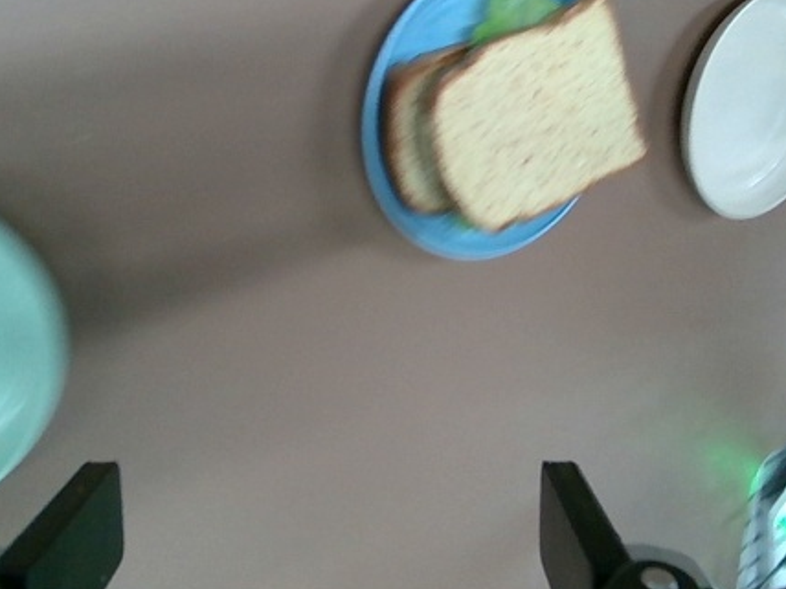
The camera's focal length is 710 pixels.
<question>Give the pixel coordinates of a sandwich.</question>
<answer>column 537, row 111</answer>
